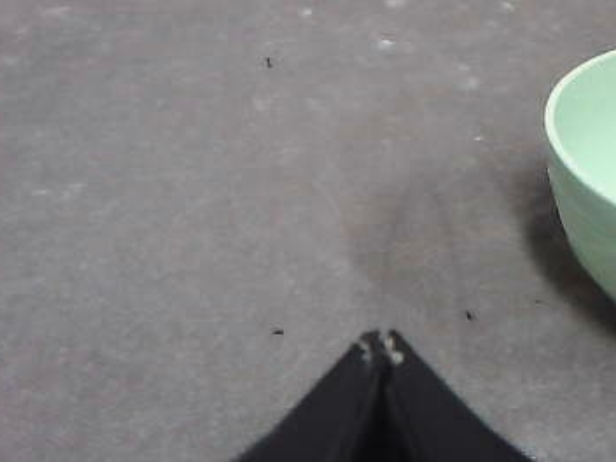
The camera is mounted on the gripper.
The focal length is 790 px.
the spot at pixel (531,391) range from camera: 27.1 cm
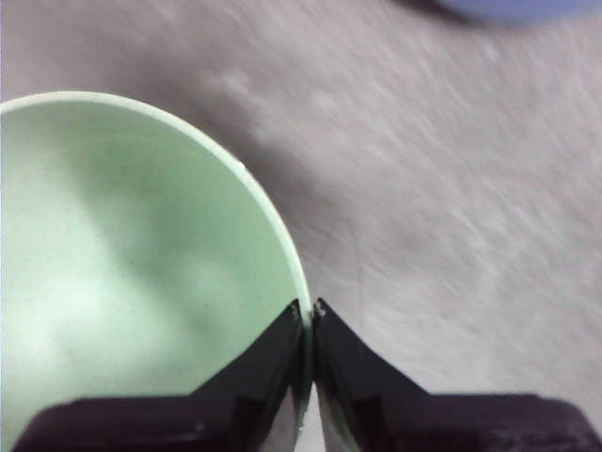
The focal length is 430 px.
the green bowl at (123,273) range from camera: 16.2 cm
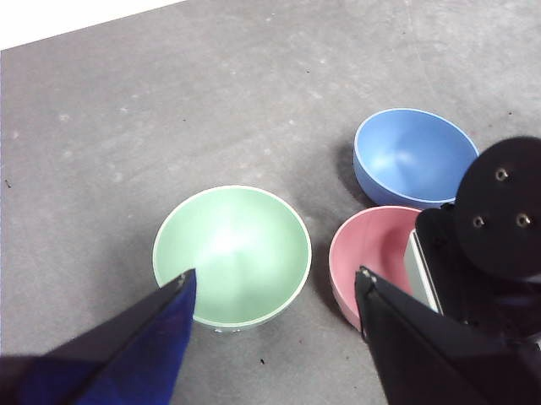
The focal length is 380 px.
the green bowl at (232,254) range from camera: 43.5 cm
